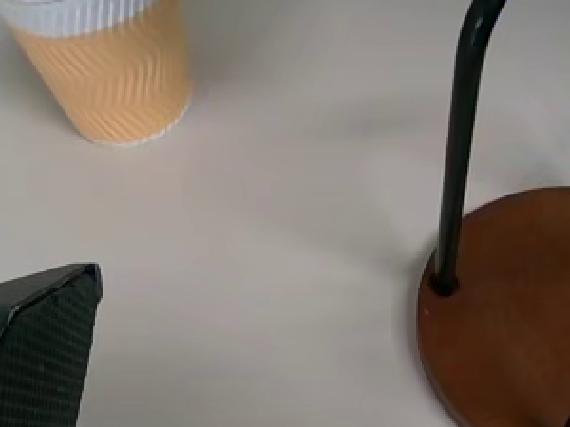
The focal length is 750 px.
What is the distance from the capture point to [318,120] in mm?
312

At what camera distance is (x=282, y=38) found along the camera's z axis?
0.34 meters

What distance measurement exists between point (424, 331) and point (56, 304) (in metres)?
0.17

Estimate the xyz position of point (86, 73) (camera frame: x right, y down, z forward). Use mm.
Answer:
(-73, -52, 276)

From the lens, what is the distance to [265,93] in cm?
32.5

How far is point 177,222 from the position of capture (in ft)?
0.95

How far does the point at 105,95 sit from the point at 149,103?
0.02 meters

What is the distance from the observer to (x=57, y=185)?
307 mm

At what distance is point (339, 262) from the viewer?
0.885 ft

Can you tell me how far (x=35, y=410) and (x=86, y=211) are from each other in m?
0.23

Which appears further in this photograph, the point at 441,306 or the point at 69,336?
the point at 441,306

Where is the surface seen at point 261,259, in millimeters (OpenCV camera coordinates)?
(-9, 17, 274)

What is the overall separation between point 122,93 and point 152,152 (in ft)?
0.11

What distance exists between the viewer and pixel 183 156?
0.31 m

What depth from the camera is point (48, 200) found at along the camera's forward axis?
30.3 centimetres

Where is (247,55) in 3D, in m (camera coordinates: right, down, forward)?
(-0.017, -0.071, 0.340)

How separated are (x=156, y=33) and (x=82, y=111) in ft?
0.15

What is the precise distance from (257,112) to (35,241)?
0.346 feet

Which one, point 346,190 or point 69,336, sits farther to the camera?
point 346,190

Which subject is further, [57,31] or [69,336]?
[57,31]

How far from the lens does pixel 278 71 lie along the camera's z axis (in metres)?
0.33
